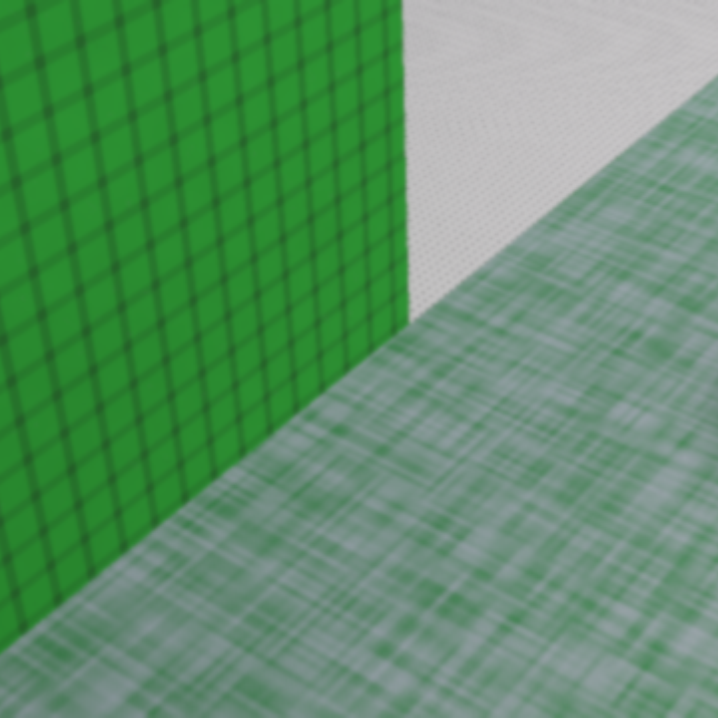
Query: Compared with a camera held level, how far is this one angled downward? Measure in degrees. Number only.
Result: 38
